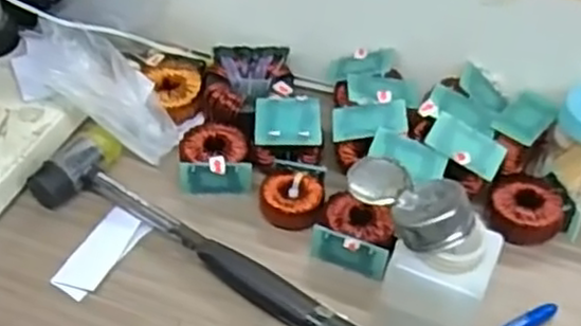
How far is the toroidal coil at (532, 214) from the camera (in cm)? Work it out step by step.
Opposite edges: (487, 208), (567, 208)
True size ≈ 5.4 cm
Size in pixels = 567 - 487 = 80 px
Focal length ≈ 750 px
Depth = focal length · true size / size in pixels = 750 · 5.4 / 80 = 50.6 cm
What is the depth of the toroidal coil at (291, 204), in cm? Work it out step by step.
Opposite edges: (259, 199), (324, 199)
True size ≈ 4.4 cm
Size in pixels = 324 - 259 = 65 px
Depth = focal length · true size / size in pixels = 750 · 4.4 / 65 = 50.8 cm
